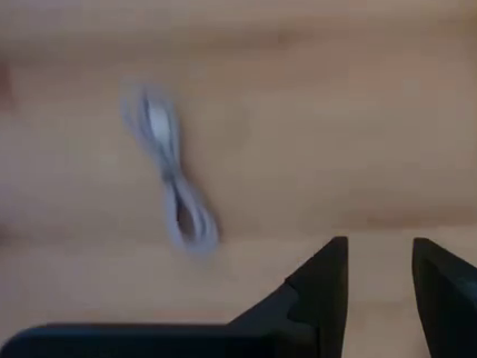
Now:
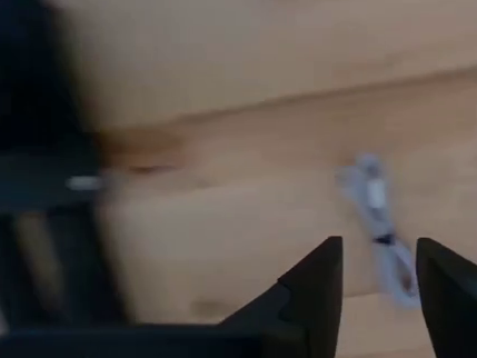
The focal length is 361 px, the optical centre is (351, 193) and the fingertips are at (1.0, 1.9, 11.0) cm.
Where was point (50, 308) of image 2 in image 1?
out of view
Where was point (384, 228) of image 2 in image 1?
[166, 165]
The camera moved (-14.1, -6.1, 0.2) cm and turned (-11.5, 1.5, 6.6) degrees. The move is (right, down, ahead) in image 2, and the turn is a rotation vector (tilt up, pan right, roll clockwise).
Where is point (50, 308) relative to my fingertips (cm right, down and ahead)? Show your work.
In image 1: out of view, so can't triangulate
Depth ≈ 25.0 cm
Right of the camera ≈ -21.1 cm
Down from the camera ≈ 8.1 cm
Offset = (right, down, depth) − fingertips = (-21.1, 8.1, 25.0) − (1.0, 1.9, 11.0) = (-22.1, 6.2, 14.0) cm
Between the fingers? no
